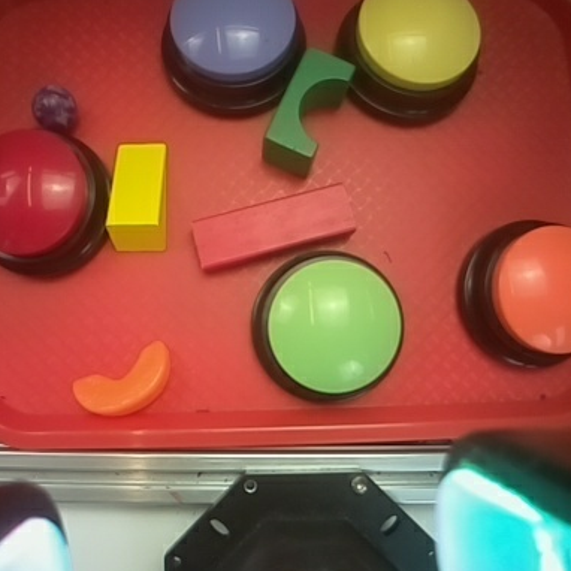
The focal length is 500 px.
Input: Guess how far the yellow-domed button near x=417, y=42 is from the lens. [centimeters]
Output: 27.2 centimeters
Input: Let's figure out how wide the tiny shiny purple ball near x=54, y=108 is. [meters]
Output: 0.026 meters
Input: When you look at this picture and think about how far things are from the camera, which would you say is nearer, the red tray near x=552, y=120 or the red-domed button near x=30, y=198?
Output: the red-domed button
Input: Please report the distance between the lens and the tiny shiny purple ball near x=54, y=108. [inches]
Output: 11.1 inches
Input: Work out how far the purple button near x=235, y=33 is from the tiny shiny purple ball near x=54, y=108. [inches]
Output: 4.5 inches
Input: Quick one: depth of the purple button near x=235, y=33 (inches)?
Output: 10.7 inches
